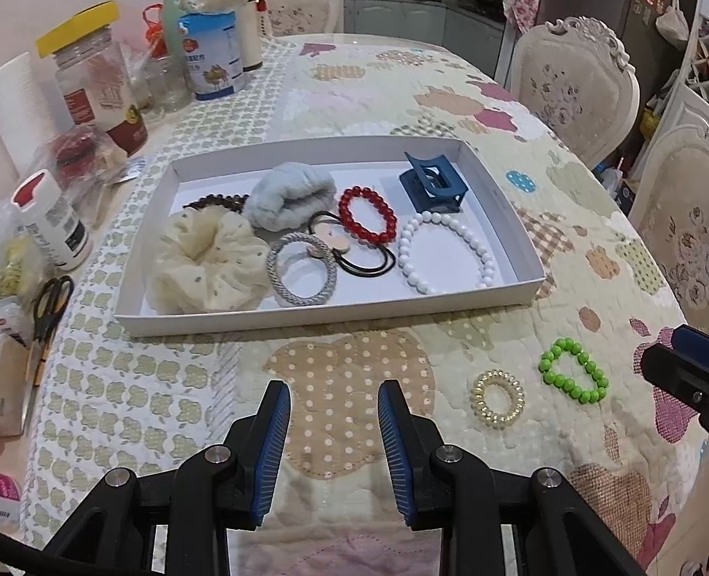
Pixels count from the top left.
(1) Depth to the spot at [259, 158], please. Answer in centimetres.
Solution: Approx. 34.2 cm
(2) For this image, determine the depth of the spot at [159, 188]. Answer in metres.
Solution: Approx. 0.295 m
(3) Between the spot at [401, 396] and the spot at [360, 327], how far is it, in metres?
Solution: Approx. 0.137 m
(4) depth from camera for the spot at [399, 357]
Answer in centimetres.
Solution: Approx. 23.1 cm
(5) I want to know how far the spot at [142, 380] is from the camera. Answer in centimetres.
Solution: Approx. 20.9 cm
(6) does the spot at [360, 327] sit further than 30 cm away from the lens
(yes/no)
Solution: No
